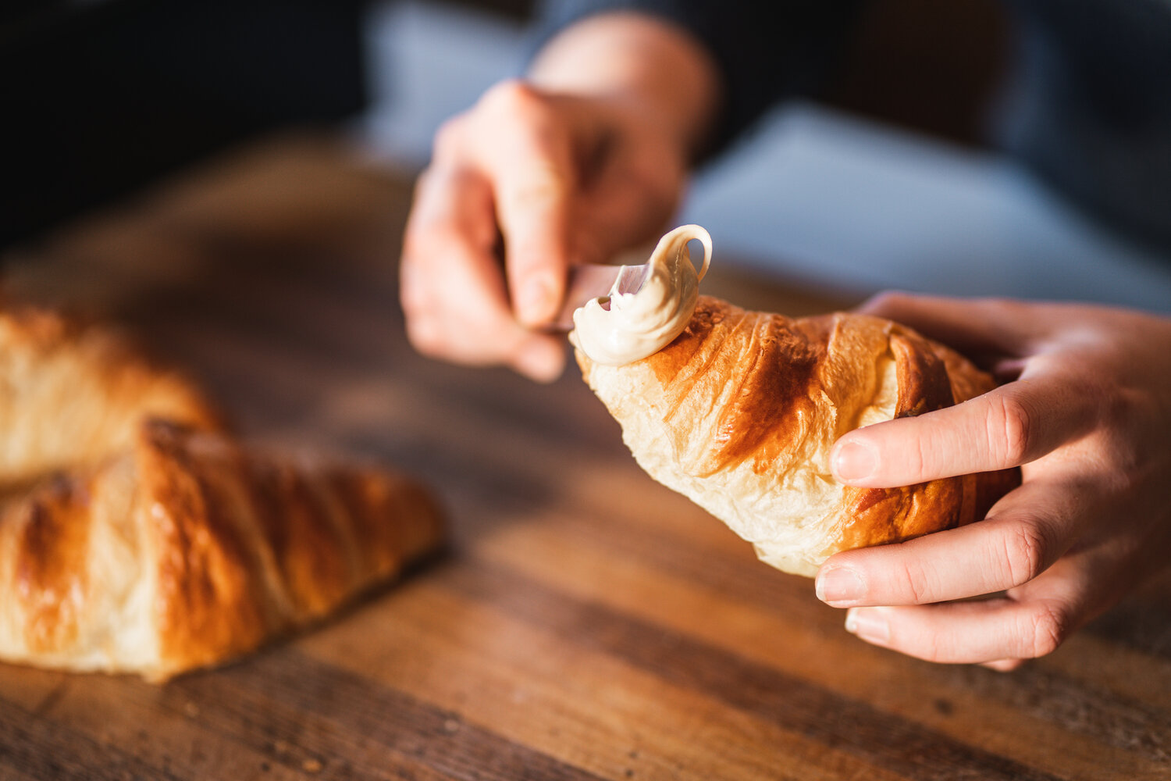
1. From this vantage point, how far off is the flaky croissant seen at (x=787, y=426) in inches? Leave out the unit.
12
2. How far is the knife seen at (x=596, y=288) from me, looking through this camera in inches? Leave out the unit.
15
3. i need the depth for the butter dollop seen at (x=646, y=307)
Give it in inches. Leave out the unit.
12
